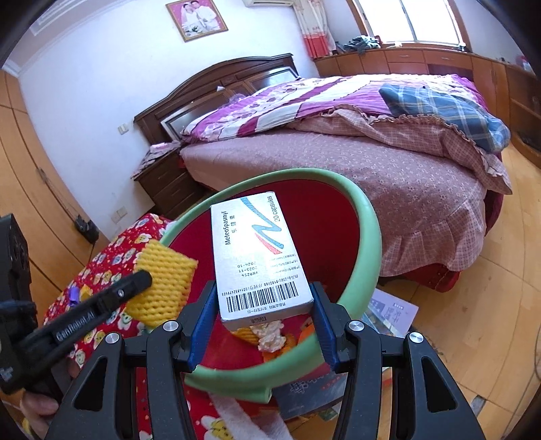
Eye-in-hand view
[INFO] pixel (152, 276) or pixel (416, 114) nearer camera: pixel (152, 276)
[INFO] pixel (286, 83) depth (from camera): 190.5 cm
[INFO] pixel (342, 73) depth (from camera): 215.2 cm
